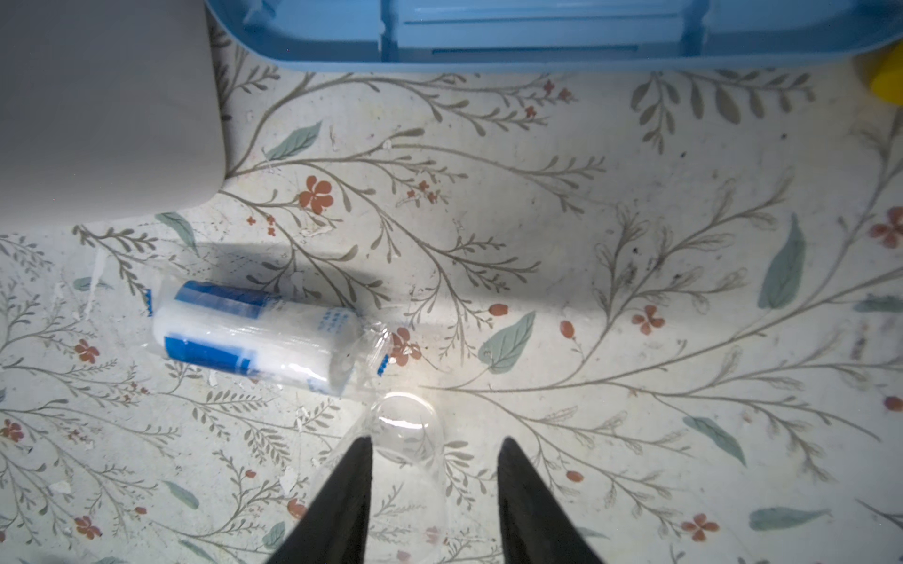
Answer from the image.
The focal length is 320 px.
wrist cam: the blue label near (240, 302) above or below the jaws' center line, how far
A rough figure will do.
21mm up.
how far ahead along the gripper direction is the blue label near (240, 302)
A rough figure will do.
Approximately 48mm.
Exercise: find the lateral displacement from the fingertips to the blue label near (240, 302). A rough figure will do.
77mm to the left.
